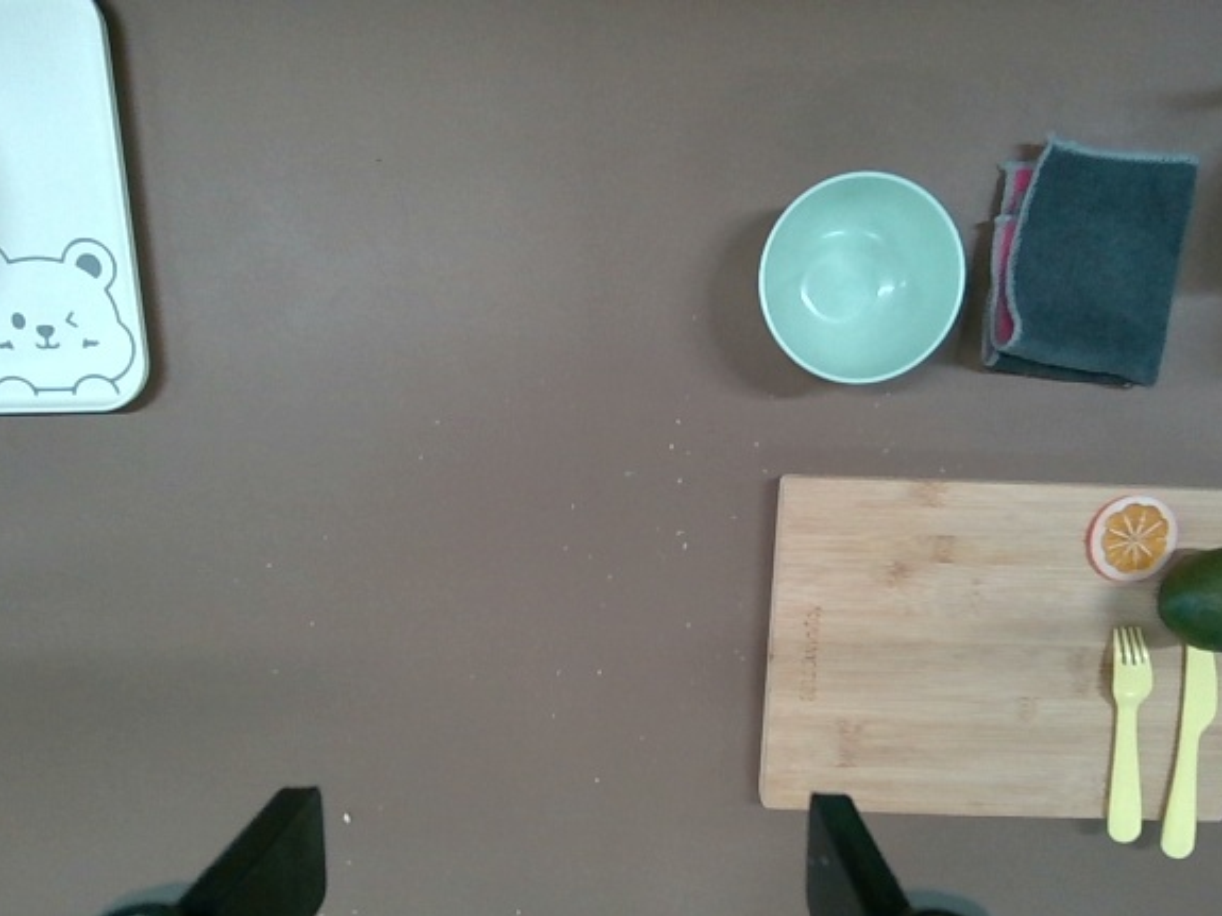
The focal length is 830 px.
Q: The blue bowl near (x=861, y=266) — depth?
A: 51.4 centimetres
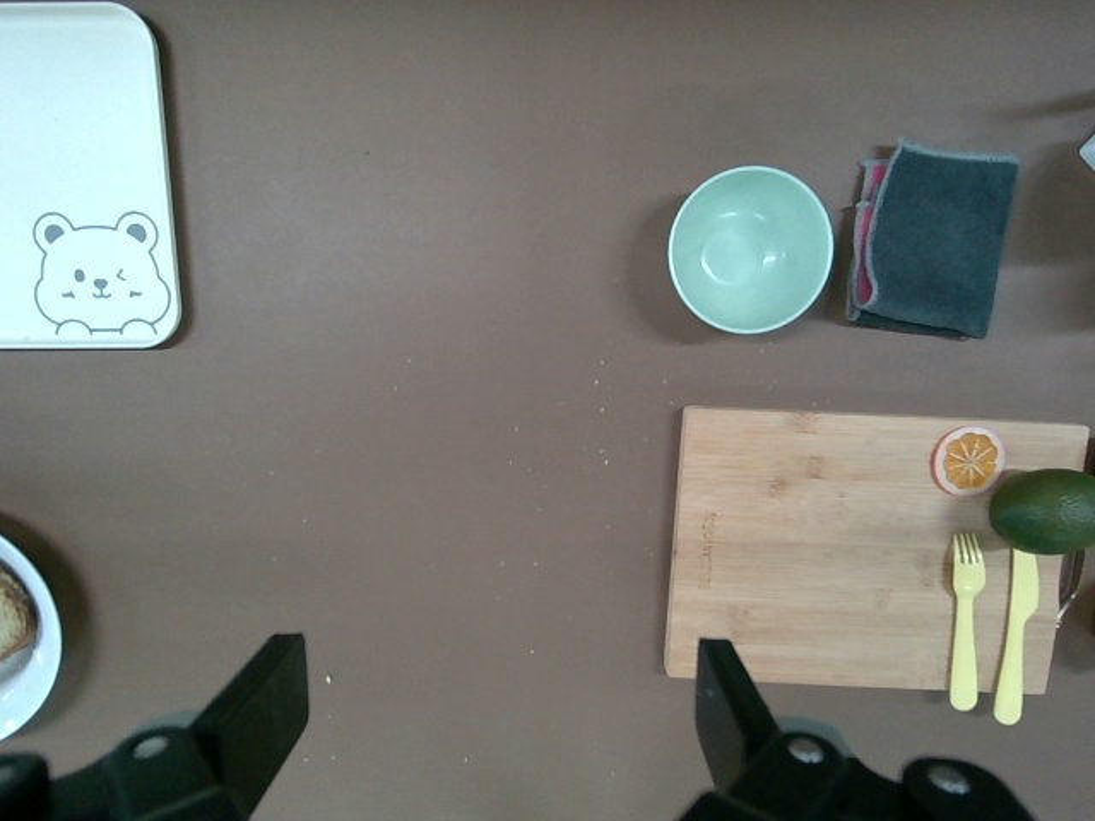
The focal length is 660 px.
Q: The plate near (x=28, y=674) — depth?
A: 58.7 centimetres
